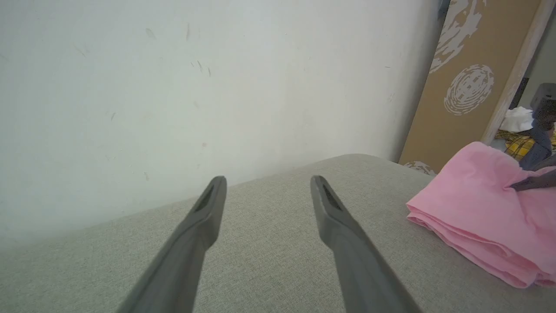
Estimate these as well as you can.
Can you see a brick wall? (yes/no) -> No
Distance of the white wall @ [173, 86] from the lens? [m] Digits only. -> 0.381
